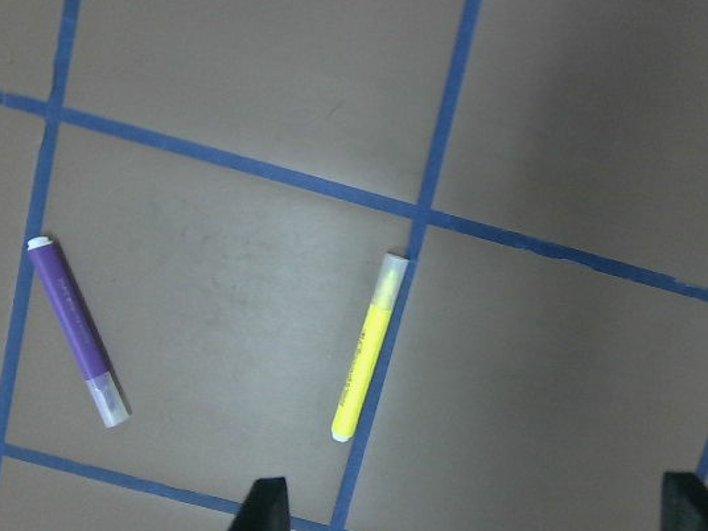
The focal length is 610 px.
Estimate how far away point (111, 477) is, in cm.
43.2
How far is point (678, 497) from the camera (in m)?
0.135
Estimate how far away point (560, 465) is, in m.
0.437
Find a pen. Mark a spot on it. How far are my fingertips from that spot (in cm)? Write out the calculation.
Where the fingertips would meet: pixel (471, 487), depth ≈ 16.0 cm
Pen: pixel (391, 271), depth ≈ 40.1 cm
Forward = object depth - fingertip depth = 40.1 - 16.0 = 24.1 cm
Right of the fingertips ≈ -3.3 cm
Down from the fingertips ≈ -5.5 cm
Distance = sqrt(forward^2 + right^2 + down^2) = sqrt(24.1^2 + (-3.3)^2 + (-5.5)^2) = 24.9 cm
